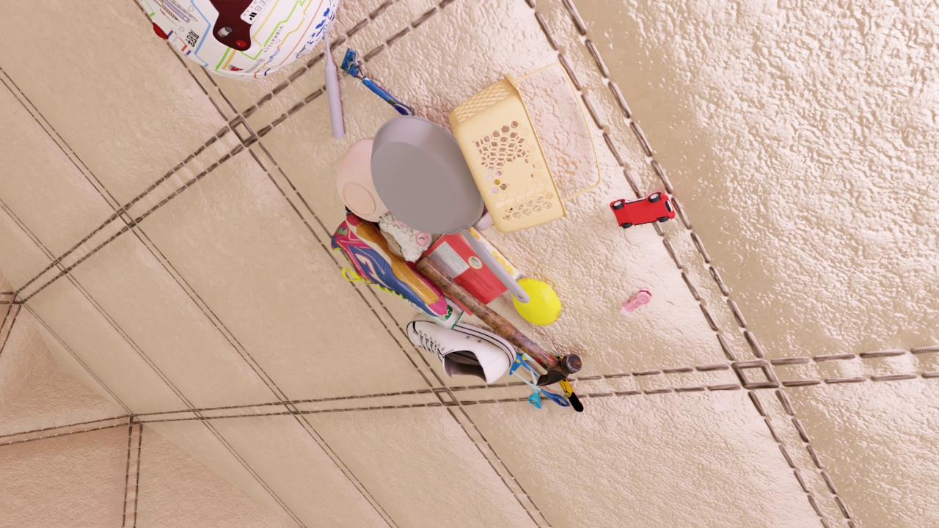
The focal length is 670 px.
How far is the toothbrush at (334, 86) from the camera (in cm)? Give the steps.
Edges: (326, 33), (339, 139)
Physical size across the line of sight ≈ 17.1 cm
Apparent size = √((339 - 326)² + (139 - 33)²) = 107 px
Depth = focal length · physical size / apparent size = 670 · 17.1 / 107 = 107.1 cm
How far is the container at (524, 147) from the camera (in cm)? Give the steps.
Edges: (500, 80), (563, 217)
Physical size across the line of sight ≈ 19.9 cm
Apparent size = √((563 - 500)² + (217 - 80)²) = 151 px
Depth = focal length · physical size / apparent size = 670 · 19.9 / 151 = 88.3 cm
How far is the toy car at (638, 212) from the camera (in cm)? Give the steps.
Edges: (614, 216), (672, 204)
Physical size across the line of sight ≈ 8.0 cm
Apparent size = √((672 - 614)² + (216 - 204)²) = 59 px
Depth = focal length · physical size / apparent size = 670 · 8.0 / 59 = 90.8 cm
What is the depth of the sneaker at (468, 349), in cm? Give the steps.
Edges: (406, 334), (516, 355)
Physical size across the line of sight ≈ 21.6 cm
Apparent size = √((516 - 406)² + (355 - 334)²) = 112 px
Depth = focal length · physical size / apparent size = 670 · 21.6 / 112 = 129.2 cm
